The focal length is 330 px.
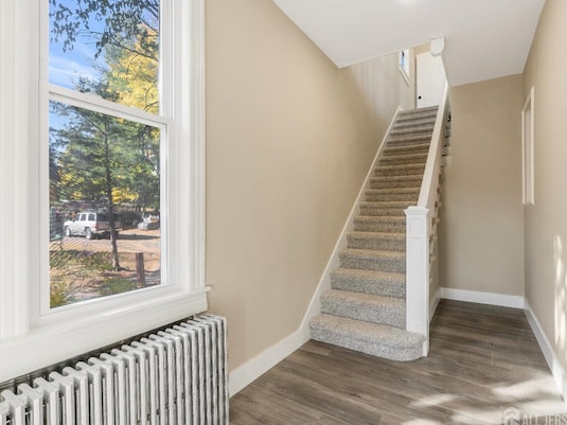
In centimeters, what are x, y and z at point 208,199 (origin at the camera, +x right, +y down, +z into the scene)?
(-46, -8, 200)

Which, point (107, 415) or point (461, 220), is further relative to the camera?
point (461, 220)

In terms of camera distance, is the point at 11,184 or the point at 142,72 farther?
the point at 142,72

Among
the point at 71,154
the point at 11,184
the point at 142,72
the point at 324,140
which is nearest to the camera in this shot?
the point at 11,184

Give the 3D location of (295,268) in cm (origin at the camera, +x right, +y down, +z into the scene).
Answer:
(10, 50, 293)

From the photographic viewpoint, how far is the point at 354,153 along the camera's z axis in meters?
4.32

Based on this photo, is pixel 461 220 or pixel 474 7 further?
pixel 461 220

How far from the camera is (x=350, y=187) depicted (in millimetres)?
4173

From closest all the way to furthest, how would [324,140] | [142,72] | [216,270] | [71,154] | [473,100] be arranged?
[71,154]
[142,72]
[216,270]
[324,140]
[473,100]

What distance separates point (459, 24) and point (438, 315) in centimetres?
297

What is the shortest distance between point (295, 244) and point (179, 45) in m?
1.78

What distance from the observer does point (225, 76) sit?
213cm

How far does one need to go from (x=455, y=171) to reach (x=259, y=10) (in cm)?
347

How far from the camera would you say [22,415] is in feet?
3.29

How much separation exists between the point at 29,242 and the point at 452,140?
4923mm

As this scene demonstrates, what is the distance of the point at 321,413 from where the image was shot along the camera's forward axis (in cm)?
199

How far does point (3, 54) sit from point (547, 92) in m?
3.45

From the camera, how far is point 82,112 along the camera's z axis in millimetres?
1443

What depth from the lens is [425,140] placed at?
18.1 ft

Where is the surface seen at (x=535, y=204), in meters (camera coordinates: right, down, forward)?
(2.40, -0.08, 3.18)

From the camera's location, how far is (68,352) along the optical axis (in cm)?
127

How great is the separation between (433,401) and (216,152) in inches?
83.1

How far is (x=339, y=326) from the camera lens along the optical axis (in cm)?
300
